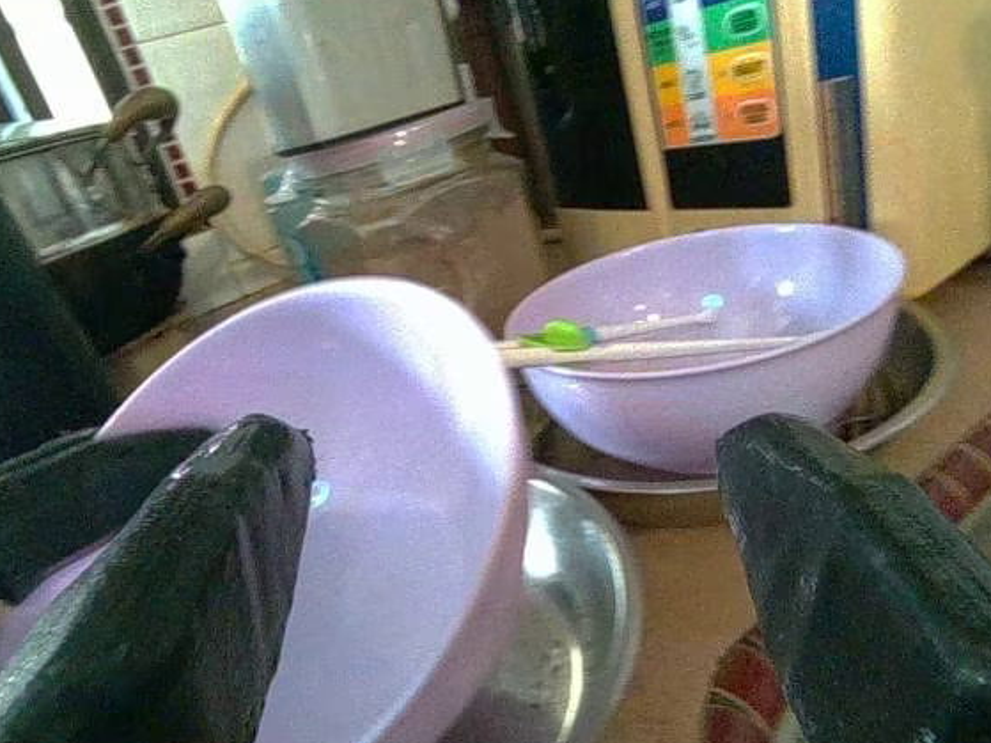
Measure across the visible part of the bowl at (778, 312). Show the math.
Real size ≈ 13.1 cm
Edges: (548, 410), (904, 260)
Apparent size = √((904 − 548)² + (410 − 260)²) = 386 px
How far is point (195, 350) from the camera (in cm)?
22.2
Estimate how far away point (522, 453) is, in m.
0.150
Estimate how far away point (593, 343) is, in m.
0.261
